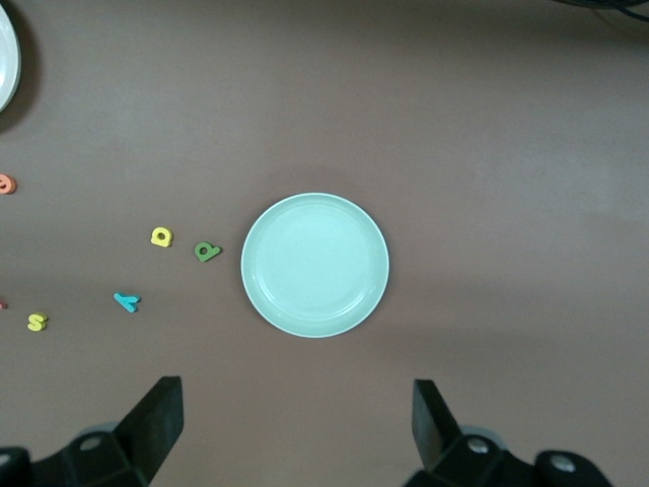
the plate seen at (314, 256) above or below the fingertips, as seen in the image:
above
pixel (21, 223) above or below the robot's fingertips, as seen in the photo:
above
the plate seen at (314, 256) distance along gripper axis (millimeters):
388
